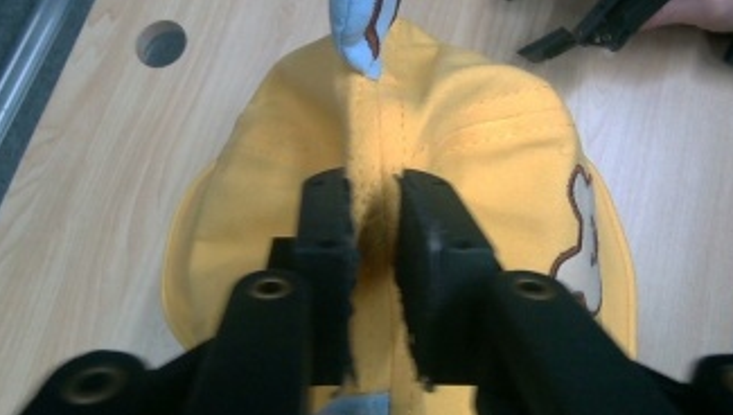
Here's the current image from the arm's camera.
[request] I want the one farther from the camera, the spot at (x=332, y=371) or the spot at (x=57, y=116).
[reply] the spot at (x=57, y=116)
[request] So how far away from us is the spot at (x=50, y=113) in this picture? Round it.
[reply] 43 cm
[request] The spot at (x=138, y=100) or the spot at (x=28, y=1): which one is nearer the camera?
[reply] the spot at (x=138, y=100)
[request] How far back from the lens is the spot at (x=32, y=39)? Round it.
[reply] 116 cm
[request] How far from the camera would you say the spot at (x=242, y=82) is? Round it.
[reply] 43 cm
